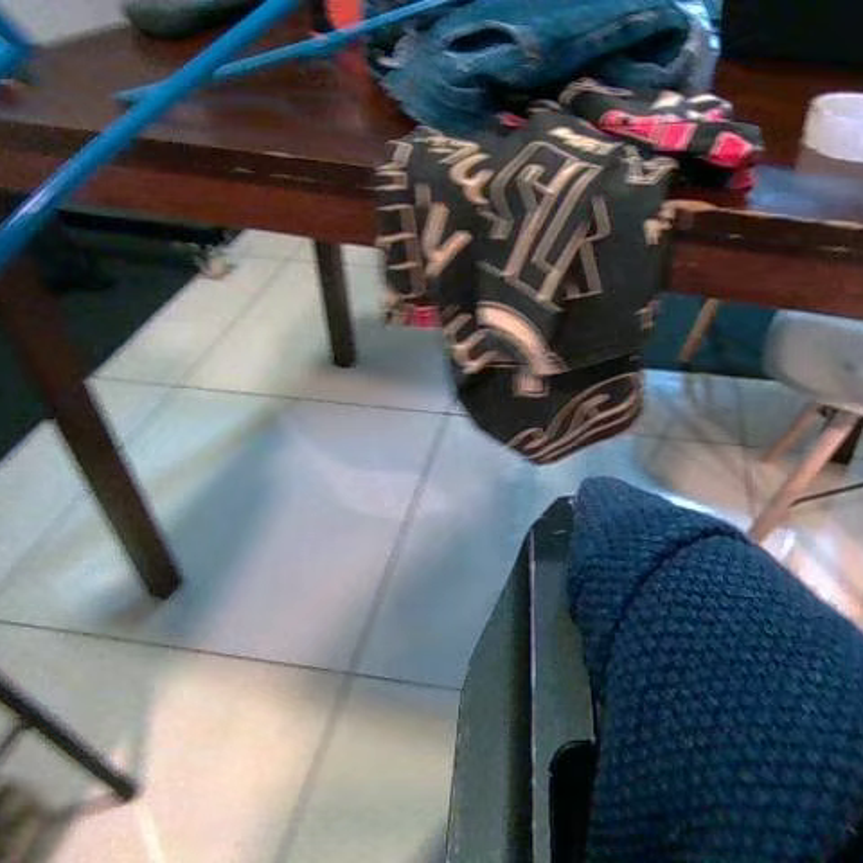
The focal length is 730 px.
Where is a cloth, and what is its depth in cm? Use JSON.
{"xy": [525, 232], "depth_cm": 46.3}
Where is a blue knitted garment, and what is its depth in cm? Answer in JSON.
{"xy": [766, 738], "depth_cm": 5.9}
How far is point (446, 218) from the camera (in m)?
0.49
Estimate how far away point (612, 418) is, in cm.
56.0
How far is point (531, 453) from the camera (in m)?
0.58
